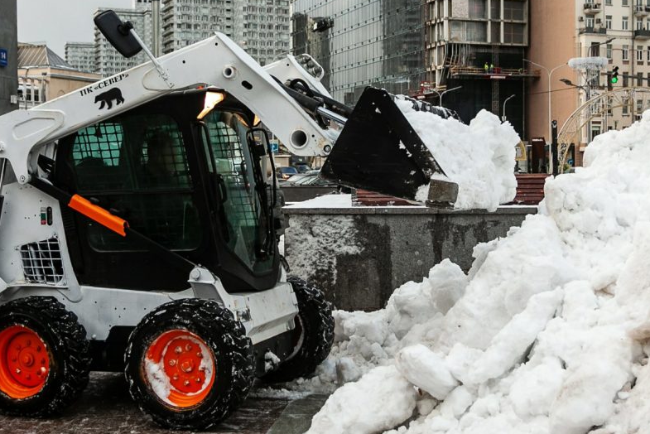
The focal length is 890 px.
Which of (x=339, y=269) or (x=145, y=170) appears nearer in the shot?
(x=145, y=170)

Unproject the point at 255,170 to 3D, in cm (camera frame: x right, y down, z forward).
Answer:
(-54, -37, 697)

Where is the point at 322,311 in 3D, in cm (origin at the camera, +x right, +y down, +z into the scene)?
(-2, 77, 729)

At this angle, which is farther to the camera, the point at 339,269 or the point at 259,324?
the point at 339,269

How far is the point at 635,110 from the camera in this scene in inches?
2614

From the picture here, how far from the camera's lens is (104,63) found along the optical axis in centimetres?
3540

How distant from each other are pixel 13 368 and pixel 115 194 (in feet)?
4.83

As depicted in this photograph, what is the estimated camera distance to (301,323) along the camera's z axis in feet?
23.8

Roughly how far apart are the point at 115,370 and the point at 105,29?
2.48m

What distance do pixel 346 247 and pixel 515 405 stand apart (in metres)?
5.16

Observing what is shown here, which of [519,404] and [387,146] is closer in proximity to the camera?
[519,404]

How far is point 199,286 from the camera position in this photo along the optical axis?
6425 millimetres

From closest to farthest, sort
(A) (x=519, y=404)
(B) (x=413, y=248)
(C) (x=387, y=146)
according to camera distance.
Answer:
(A) (x=519, y=404) → (C) (x=387, y=146) → (B) (x=413, y=248)

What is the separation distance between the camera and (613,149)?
797cm

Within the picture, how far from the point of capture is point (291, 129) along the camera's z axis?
20.1ft

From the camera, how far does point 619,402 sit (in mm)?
4082

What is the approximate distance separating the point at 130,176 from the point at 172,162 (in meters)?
0.37

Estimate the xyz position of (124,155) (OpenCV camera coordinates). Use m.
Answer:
(-1.48, -0.46, 6.63)

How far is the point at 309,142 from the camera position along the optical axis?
6.05 metres

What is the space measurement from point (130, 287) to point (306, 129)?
1803 millimetres

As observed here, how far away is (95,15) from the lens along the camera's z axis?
6.11 meters

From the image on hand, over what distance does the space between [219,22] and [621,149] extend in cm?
4284

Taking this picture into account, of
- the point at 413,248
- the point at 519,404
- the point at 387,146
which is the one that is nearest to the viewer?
the point at 519,404
